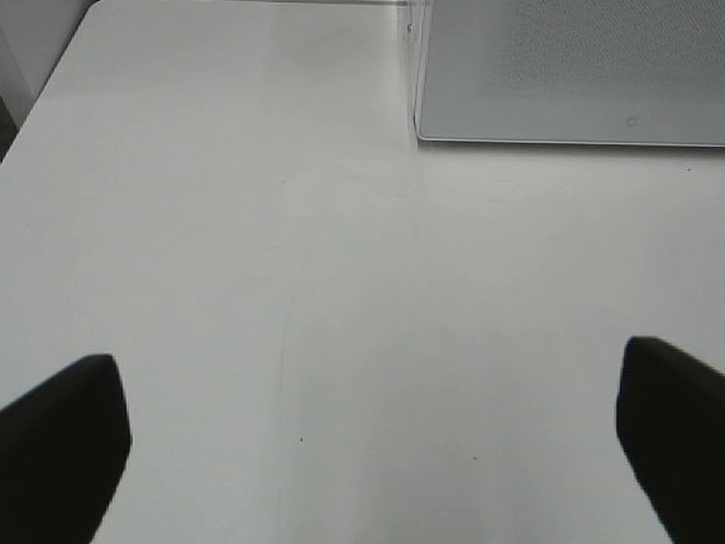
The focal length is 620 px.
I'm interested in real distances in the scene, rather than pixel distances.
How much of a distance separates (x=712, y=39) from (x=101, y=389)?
1.637 ft

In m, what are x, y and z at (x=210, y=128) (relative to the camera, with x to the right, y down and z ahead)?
(-0.137, -0.130, 0.565)

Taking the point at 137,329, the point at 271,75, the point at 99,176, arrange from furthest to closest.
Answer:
the point at 271,75 → the point at 99,176 → the point at 137,329

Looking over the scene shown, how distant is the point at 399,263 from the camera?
1.522 ft

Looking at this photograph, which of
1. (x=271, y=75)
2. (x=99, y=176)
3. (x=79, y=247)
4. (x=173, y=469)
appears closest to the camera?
(x=173, y=469)

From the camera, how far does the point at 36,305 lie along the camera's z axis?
44.1 centimetres

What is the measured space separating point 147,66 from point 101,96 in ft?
0.197

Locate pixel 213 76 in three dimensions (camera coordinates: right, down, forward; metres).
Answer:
(-0.147, -0.193, 0.615)

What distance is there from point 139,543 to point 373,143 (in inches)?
13.97

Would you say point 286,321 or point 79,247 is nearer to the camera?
point 286,321

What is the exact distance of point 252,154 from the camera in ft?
1.775

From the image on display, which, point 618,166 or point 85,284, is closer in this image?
point 85,284

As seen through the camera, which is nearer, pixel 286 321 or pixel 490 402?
pixel 490 402

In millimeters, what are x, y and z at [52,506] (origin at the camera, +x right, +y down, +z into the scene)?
(-47, 36, 99)

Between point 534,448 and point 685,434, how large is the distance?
28.9 cm

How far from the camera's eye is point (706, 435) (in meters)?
0.095

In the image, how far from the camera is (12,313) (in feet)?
1.434

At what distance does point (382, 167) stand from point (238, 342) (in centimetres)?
20.2

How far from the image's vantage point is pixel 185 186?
1.694ft

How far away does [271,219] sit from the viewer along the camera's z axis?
49.3 cm

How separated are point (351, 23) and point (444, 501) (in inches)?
20.40

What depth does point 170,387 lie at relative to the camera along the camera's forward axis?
400 millimetres

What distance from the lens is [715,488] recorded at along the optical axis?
94mm
